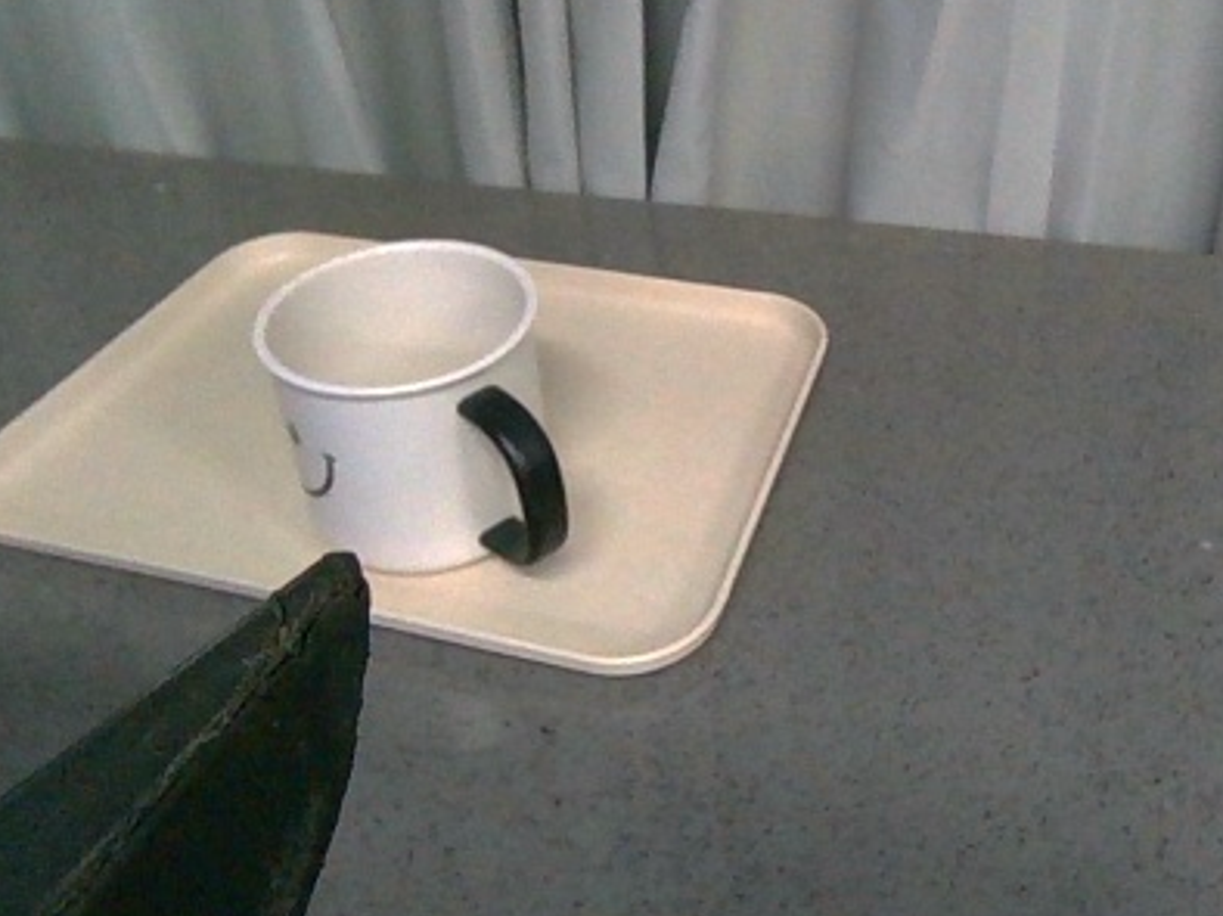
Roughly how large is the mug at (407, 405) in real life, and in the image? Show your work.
Real size ~ 12.2 cm
Opposite edges: (384, 247), (431, 570)
Apparent size = sqrt((431 - 384)**2 + (570 - 247)**2) = 326 px
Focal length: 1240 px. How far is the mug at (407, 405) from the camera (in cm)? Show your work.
Depth = focal length * real size / apparent size = 1240 * 12.2 / 326 = 46.4 cm
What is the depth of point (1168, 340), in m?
0.577
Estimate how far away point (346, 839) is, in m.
0.354
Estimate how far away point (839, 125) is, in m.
0.657
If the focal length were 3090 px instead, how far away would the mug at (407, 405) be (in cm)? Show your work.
Depth = focal length * real size / apparent size = 3090 * 12.2 / 326 = 115.6 cm
